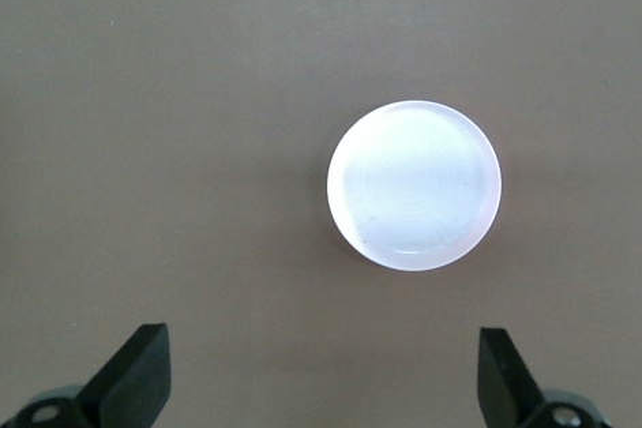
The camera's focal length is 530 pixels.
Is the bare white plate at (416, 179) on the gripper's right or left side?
right
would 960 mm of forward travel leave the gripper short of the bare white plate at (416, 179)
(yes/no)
no
